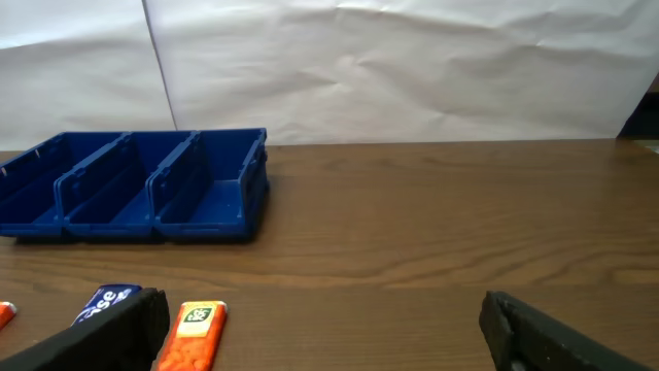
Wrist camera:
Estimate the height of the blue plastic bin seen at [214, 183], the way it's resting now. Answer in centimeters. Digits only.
8.2
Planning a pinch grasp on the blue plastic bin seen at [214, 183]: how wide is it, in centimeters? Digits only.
13.8
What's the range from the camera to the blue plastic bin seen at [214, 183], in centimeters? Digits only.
49.0
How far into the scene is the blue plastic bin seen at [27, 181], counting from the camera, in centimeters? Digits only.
40.5
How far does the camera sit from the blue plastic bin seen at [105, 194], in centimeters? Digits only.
40.9
